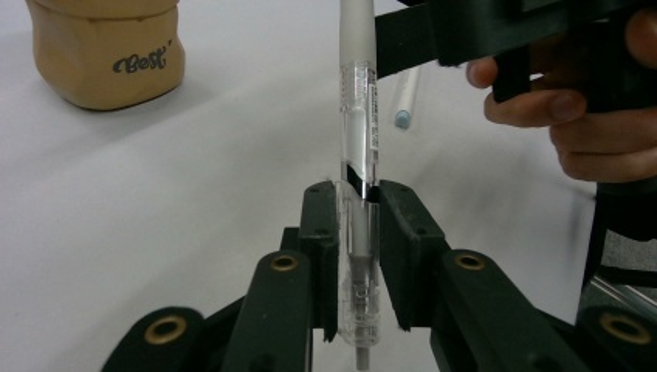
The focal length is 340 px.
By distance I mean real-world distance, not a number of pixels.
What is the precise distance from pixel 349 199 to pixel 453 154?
8.36 inches

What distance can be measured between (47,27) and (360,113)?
19.5cm

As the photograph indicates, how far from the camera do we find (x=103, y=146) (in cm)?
19.6

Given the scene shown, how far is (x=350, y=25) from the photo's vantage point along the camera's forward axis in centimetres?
8.9

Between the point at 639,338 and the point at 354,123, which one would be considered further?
the point at 354,123

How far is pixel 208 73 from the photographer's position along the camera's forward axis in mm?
266

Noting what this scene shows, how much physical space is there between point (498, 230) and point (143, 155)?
233 mm

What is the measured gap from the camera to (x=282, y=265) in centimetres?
6.8

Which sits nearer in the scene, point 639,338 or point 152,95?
point 639,338

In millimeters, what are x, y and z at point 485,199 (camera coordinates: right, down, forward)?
(116, 10, 248)

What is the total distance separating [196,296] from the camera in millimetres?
153

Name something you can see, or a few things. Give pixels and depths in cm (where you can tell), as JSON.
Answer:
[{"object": "clear barrel", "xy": [357, 86]}, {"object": "white tube", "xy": [403, 96], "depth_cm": 29.4}]

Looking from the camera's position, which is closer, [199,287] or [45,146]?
[199,287]

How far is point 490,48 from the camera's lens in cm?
9.3

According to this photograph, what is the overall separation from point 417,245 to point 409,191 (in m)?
0.021

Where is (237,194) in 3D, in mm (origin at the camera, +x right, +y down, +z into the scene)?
(-53, 5, 197)

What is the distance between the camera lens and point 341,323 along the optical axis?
88 millimetres

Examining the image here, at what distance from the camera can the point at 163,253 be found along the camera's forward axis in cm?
16.2
